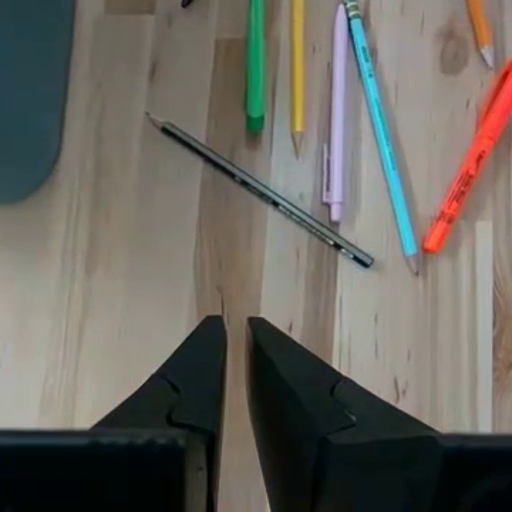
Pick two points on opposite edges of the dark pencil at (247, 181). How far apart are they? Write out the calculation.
Real span: about 17.4 cm
Edge pixels: (146, 113), (370, 264)
Span in pixels = sqrt((370 - 146)^2 + (264 - 113)^2) = 270 px
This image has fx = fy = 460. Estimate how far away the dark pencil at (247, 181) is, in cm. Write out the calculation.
Depth = focal length * real span / span in pixels = 460 * 17.4 / 270 = 29.6 cm
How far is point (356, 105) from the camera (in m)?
0.292
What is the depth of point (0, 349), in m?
0.301
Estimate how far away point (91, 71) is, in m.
0.320
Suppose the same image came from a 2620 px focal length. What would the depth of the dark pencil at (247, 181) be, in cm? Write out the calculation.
Depth = focal length * real span / span in pixels = 2620 * 17.4 / 270 = 168.8 cm
